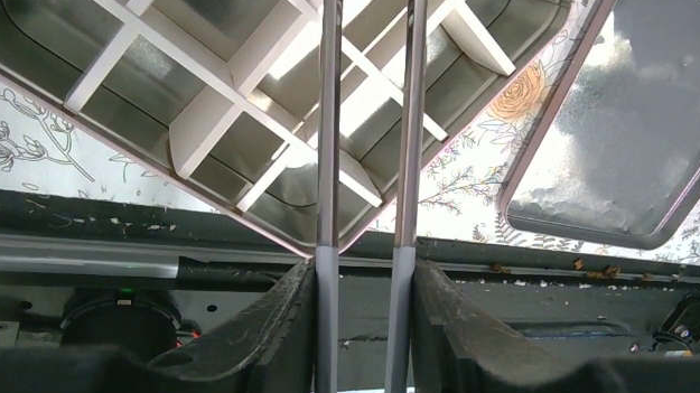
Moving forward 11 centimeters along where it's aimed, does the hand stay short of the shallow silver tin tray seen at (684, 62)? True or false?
True

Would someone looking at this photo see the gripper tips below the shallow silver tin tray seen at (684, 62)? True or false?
True

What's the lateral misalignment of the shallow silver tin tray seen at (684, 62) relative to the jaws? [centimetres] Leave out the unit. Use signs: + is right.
+21.5

